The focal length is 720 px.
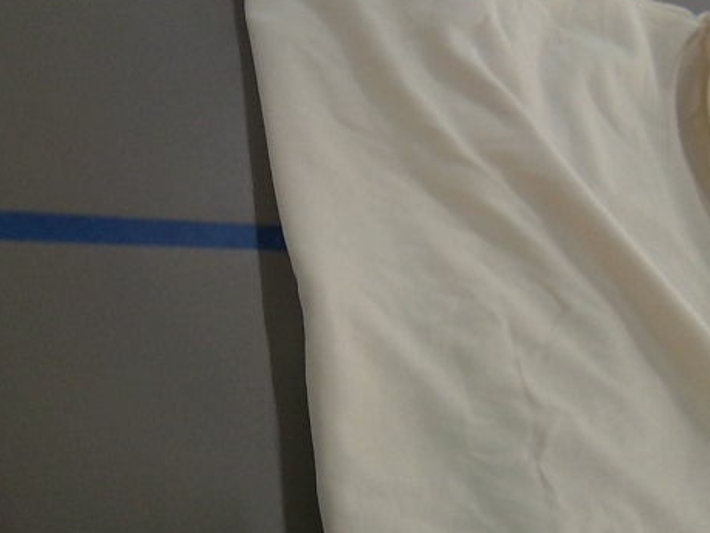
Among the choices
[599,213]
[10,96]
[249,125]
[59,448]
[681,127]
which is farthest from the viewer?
[681,127]

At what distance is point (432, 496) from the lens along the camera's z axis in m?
0.226

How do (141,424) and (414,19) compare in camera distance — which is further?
(414,19)

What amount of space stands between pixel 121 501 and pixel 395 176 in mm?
146

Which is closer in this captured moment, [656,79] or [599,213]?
[599,213]

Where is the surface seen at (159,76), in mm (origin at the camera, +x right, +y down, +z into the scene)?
(-70, -68, 262)

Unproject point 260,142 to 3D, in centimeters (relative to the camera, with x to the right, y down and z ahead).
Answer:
(-3.4, -4.4, 26.0)

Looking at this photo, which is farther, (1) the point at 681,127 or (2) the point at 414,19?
(1) the point at 681,127

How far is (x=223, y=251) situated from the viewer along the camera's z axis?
0.799ft

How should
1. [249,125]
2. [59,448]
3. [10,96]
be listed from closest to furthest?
[59,448]
[10,96]
[249,125]

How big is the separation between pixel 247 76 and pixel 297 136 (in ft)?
0.101

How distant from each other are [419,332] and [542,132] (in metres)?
0.105

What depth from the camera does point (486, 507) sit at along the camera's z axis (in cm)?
23.2

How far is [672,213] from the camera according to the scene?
33.2 cm

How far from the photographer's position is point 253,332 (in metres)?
0.237

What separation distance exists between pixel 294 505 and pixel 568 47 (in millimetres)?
243

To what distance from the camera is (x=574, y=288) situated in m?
0.282

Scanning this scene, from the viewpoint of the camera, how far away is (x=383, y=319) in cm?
24.4

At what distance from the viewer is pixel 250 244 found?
24.9 cm

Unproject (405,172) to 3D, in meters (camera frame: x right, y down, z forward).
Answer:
(0.019, -0.035, 0.272)

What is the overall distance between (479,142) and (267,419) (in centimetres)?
13.8

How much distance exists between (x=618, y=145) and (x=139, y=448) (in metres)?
0.245

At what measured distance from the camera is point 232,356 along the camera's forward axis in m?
0.231
